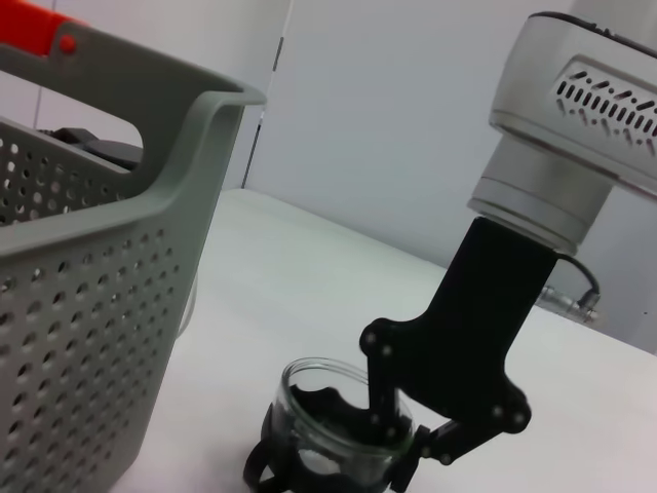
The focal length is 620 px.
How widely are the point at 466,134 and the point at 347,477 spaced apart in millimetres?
553

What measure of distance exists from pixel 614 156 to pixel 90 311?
204 mm

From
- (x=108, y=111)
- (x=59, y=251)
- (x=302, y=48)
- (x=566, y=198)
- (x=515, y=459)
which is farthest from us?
(x=302, y=48)

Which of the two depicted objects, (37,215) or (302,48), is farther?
(302,48)

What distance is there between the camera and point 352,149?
80.8cm

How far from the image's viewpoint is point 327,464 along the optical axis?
0.300 meters

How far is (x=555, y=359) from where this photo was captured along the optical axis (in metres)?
0.612

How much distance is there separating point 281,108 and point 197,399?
522 millimetres

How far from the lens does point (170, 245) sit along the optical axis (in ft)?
0.797

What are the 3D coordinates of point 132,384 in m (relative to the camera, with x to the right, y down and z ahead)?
(-0.079, 0.056, 0.262)

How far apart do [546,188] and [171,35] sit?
1.465 ft

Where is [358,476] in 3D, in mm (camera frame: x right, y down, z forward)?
(18, 109, 303)

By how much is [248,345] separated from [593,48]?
11.85 inches

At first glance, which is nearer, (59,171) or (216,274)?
(59,171)

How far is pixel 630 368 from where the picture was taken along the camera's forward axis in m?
0.653

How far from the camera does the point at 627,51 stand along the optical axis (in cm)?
24.4

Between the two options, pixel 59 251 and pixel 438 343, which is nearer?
pixel 59 251

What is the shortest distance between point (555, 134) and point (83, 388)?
205 millimetres

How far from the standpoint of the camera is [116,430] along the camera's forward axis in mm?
262

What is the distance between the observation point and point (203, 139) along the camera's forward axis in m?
0.212

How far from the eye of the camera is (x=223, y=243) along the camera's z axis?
63.0 centimetres

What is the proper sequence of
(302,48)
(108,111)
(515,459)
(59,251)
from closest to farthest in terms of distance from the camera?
(59,251), (108,111), (515,459), (302,48)

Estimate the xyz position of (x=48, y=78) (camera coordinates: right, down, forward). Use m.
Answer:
(-0.139, -0.088, 0.322)
